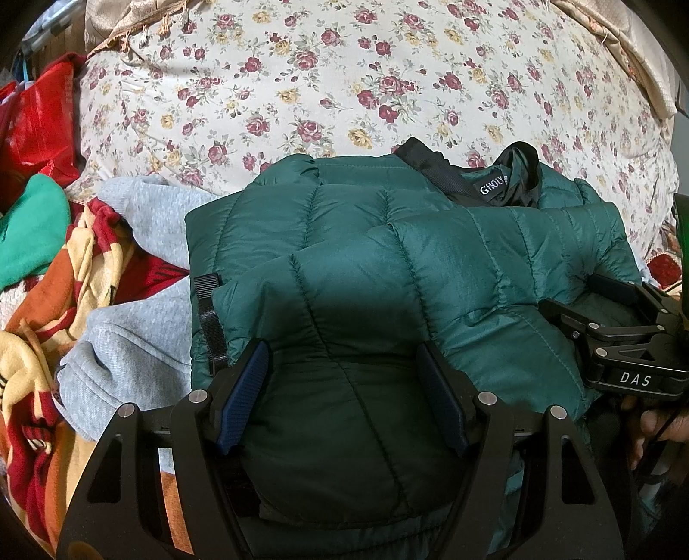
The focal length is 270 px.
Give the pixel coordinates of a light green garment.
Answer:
[35, 228]

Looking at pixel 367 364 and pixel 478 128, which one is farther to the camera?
pixel 478 128

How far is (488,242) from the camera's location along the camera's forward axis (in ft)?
0.43

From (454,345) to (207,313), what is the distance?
11.7 cm

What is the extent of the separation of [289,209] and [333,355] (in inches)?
3.49

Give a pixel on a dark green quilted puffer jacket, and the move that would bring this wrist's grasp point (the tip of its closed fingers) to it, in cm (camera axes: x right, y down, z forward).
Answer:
(388, 259), offset (2.1, -4.5, -1.4)

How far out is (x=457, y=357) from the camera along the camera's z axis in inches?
4.50

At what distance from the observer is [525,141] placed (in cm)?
25.8

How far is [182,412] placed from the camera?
0.206 feet

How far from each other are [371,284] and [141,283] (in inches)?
10.36

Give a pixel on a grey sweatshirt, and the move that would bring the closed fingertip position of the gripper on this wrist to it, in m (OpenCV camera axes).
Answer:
(142,310), offset (-0.131, -0.016, 0.009)

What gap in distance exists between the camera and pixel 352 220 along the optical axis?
146mm

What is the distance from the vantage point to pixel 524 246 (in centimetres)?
14.0

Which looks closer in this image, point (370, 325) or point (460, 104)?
point (370, 325)

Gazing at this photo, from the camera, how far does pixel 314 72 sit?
253 mm

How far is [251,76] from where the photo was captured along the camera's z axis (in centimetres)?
25.9

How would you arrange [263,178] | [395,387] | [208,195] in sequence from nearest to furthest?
1. [395,387]
2. [263,178]
3. [208,195]

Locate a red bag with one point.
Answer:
(39, 134)

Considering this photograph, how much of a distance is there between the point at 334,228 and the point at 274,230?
0.109ft

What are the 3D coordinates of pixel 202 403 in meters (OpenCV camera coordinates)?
(-0.043, 0.038, 0.068)

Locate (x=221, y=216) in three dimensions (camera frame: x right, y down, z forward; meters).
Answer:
(-0.076, -0.042, 0.154)

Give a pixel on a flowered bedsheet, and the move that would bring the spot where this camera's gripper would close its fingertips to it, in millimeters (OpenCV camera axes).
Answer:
(345, 78), offset (5, -282, 121)
